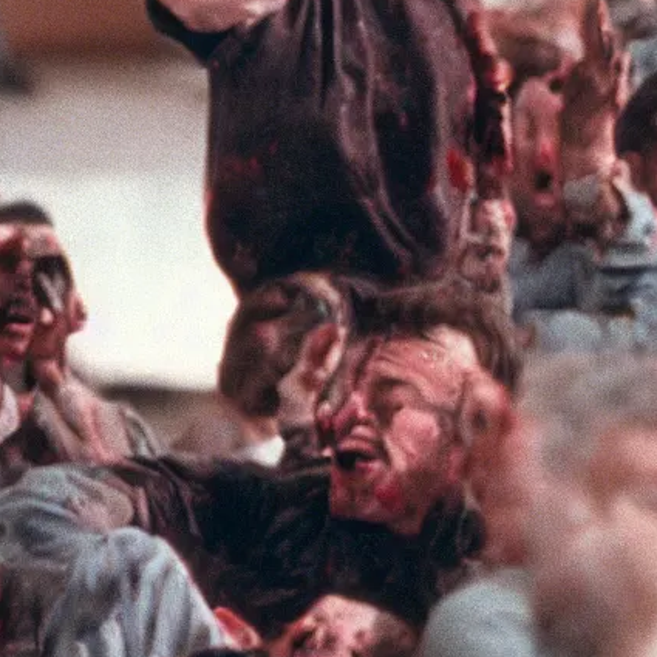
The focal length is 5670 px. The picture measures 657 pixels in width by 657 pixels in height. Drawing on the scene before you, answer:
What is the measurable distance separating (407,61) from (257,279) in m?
0.41

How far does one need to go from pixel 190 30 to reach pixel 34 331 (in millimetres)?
509

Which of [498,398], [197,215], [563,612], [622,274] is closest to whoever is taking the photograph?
[563,612]

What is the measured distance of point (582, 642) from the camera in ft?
12.9

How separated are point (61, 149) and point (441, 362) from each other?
1630cm

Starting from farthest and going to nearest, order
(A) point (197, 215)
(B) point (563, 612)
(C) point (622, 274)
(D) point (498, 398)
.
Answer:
1. (A) point (197, 215)
2. (C) point (622, 274)
3. (D) point (498, 398)
4. (B) point (563, 612)

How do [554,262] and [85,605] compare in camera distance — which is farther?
[554,262]

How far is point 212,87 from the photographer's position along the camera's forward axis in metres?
6.93

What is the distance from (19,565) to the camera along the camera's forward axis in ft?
18.8

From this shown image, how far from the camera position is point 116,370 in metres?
12.7

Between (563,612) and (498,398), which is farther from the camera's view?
(498,398)

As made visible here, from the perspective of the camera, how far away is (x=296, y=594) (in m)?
5.95

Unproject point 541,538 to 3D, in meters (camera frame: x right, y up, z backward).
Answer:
(0.15, -0.15, -3.98)

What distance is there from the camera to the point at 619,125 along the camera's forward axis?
24.4ft

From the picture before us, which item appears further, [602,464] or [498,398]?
[498,398]

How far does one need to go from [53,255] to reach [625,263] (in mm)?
672

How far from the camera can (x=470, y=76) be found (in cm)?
690

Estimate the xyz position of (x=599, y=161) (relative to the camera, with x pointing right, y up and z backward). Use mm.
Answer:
(317, 196, -6644)

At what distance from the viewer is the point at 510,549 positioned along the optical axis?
436cm

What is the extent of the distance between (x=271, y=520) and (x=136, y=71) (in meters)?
24.4

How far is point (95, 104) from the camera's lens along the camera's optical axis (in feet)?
86.5

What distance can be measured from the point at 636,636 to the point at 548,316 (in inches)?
108

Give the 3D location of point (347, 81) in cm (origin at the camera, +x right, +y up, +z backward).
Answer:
(2, 30, -686)
